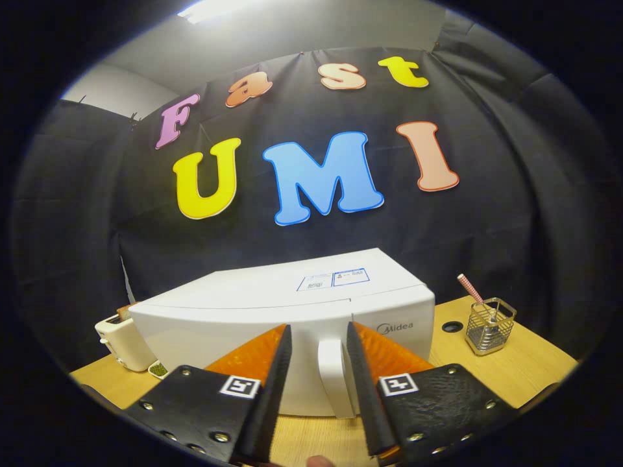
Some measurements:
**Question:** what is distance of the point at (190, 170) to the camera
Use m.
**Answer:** 0.699 metres

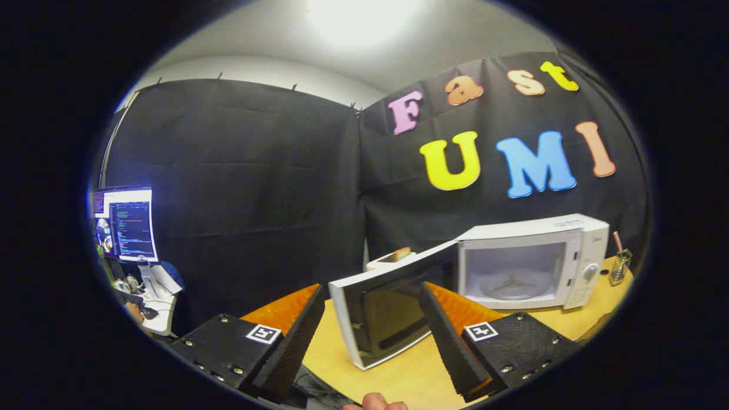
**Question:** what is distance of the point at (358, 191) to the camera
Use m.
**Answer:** 1.237 metres

